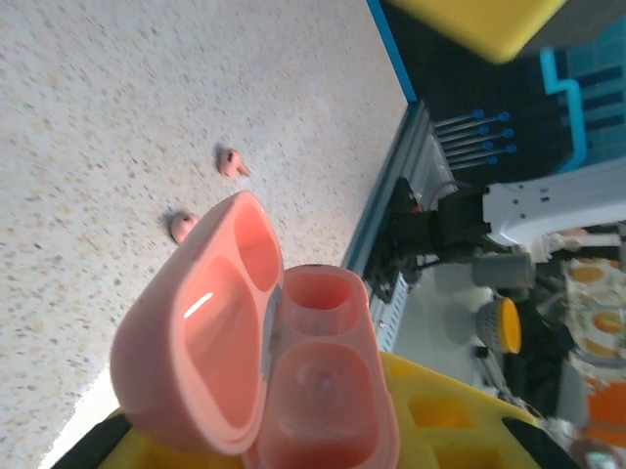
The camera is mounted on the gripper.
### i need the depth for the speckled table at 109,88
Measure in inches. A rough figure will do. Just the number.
10

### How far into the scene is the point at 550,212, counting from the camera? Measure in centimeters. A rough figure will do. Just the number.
38

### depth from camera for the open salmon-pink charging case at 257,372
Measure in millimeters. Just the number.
64

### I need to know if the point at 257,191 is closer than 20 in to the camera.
Yes

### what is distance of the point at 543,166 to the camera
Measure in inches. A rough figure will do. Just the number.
29

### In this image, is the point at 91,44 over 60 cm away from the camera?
No

